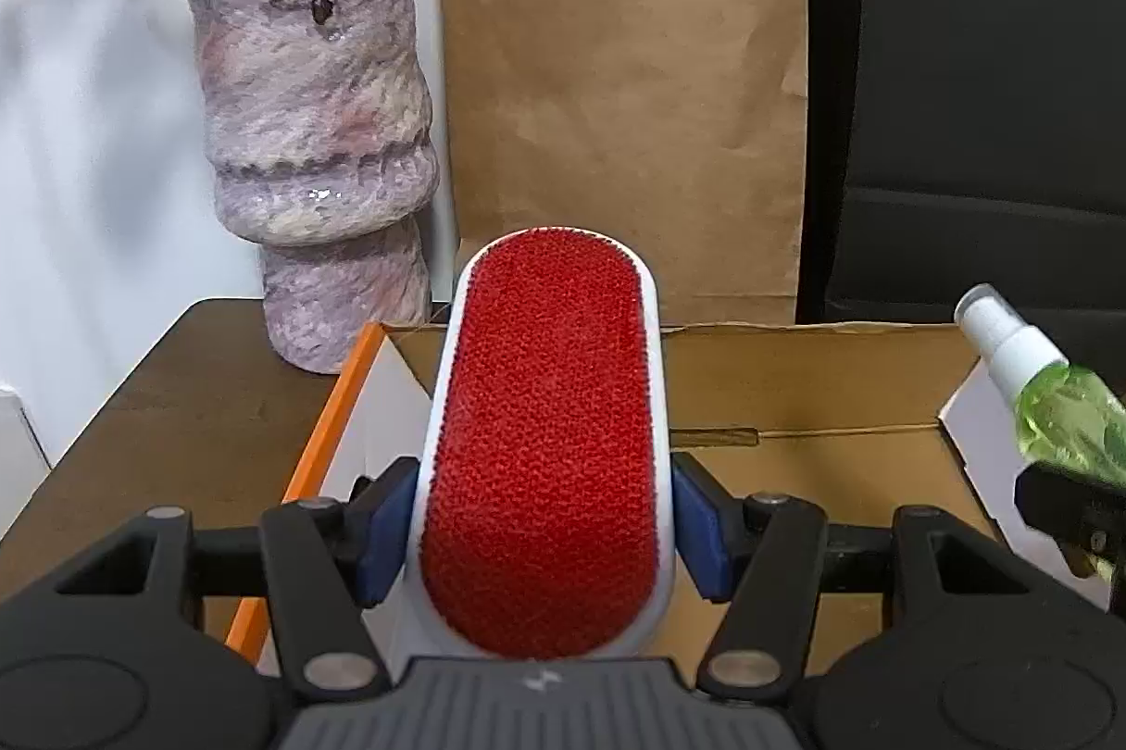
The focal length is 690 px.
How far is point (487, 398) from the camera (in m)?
0.146
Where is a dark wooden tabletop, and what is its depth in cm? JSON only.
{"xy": [178, 405], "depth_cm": 37.6}
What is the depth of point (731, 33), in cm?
33.0
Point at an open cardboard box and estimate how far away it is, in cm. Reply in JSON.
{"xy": [809, 412], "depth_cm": 33.8}
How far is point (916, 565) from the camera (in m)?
0.076
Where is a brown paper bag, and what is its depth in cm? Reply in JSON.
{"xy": [624, 108], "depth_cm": 35.3}
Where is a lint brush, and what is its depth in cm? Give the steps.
Pixel: (544, 440)
Edge pixels: (425, 441), (669, 445)
Size in the image = sqrt((669 - 425)^2 + (445 - 441)^2) = 244 px
Real size ≈ 5.0 cm
Distance from the camera = focal length * real size / size in the image = 690 * 5.0 / 244 = 14.1 cm
